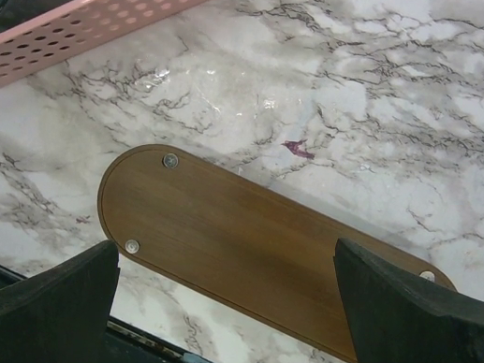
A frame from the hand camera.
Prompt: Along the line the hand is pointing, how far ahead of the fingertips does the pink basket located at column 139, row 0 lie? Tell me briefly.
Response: 18.5 centimetres or so.

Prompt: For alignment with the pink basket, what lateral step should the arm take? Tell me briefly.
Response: From here, 6.3 centimetres left.

